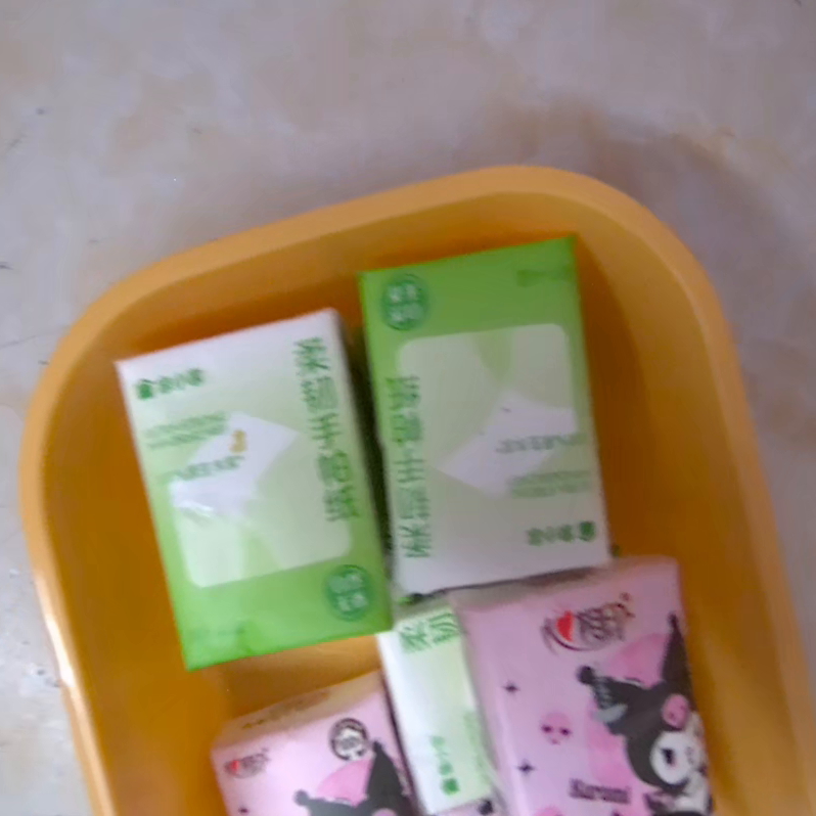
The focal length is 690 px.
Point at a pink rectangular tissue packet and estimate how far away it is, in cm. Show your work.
Pixel: (577, 646)
Endpoints: (497, 758), (695, 710)
Size in the image = √((695 − 497)² + (758 − 710)²) = 204 px
Real size ≈ 4.9 cm
Distance = focal length × real size ÷ size in the image = 690 × 4.9 ÷ 204 = 16.6 cm
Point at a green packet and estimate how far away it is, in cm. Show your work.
Pixel: (242, 403)
Endpoints: (153, 516), (367, 467)
Size in the image = √((367 − 153)² + (516 − 467)²) = 220 px
Real size ≈ 5.2 cm
Distance = focal length × real size ÷ size in the image = 690 × 5.2 ÷ 220 = 16.3 cm
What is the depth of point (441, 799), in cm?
19.2
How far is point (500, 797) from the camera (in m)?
0.17
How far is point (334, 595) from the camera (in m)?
0.16
